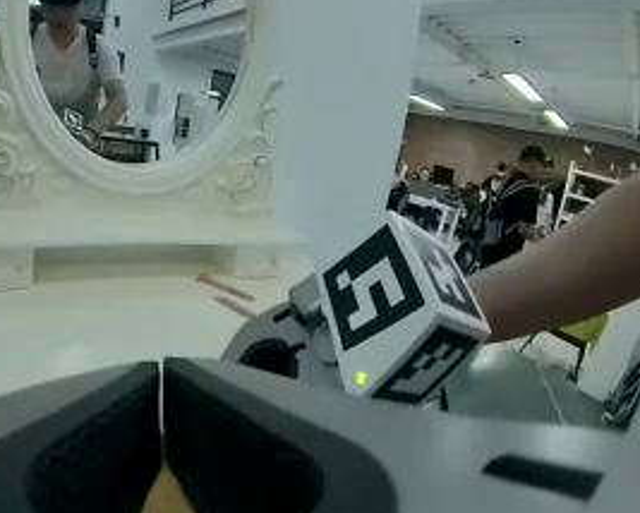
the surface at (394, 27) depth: 1.04 m
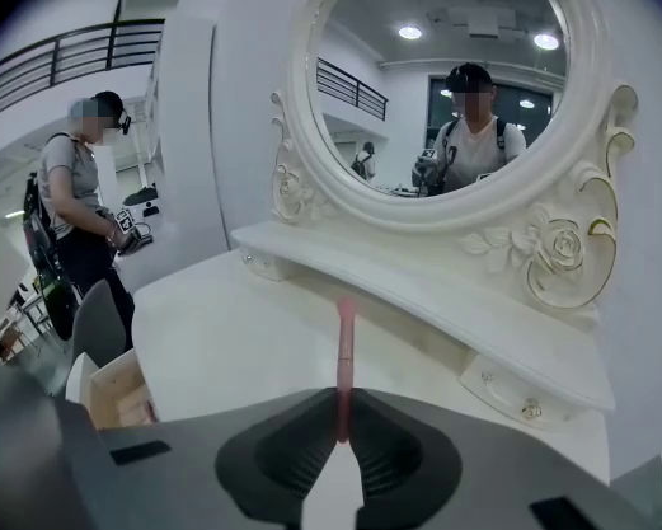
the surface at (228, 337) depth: 0.28 m
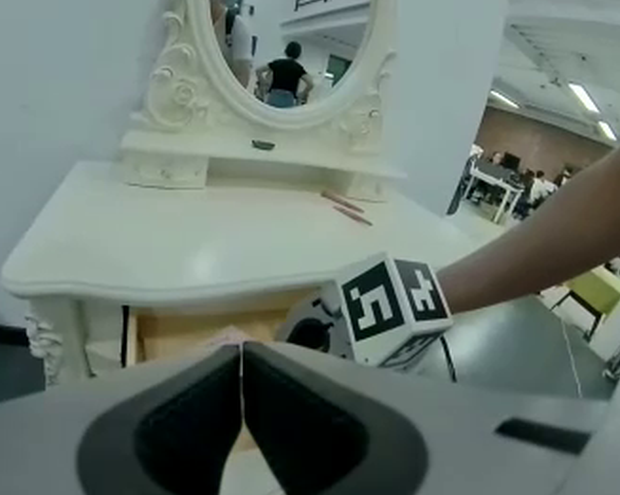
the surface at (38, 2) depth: 0.29 m
